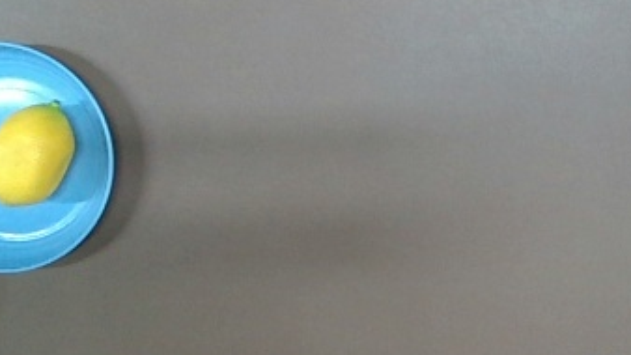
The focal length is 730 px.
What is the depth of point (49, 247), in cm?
62.9
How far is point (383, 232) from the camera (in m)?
0.646
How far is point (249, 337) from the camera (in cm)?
65.7
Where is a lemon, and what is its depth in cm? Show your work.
Location: (30, 148)
Edges: (1, 126), (58, 182)
Size in the image = sqrt((58 - 1)**2 + (182 - 126)**2) = 80 px
Actual size ~ 6.3 cm
Distance from the camera = focal length * actual size / size in the image = 730 * 6.3 / 80 = 57.5 cm
